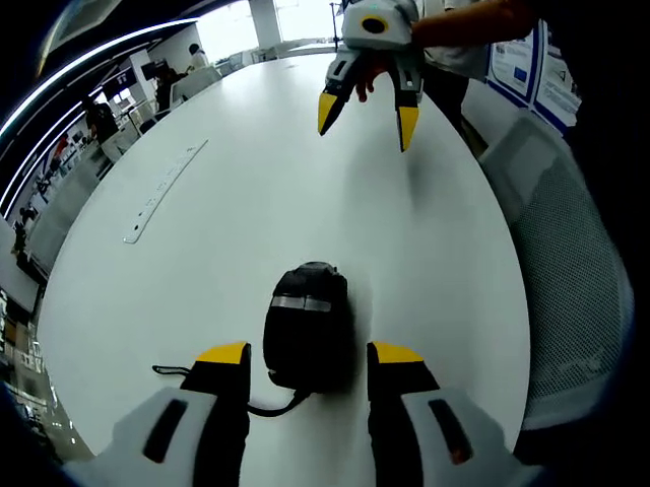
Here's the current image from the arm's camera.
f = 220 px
Please report the distance between the lens and the point at column 436, row 223.
=> around 22.8 cm
Please report the distance between the lens and the point at column 229, row 358.
=> around 8.3 cm
Please report the distance between the lens and the point at column 258, row 75.
=> around 86.0 cm
Please report the distance between the lens and the point at column 290, row 250.
=> around 22.7 cm
Please report the distance between the lens and the point at column 398, row 286.
=> around 19.3 cm
Please report the distance between the lens and the point at column 496, row 299.
=> around 16.8 cm
From this vantage point, how far off is the point at column 152, row 353?
=> around 16.9 cm
Straight-line distance, the point at column 436, row 223 to the point at column 398, row 286?
=> around 9.8 cm
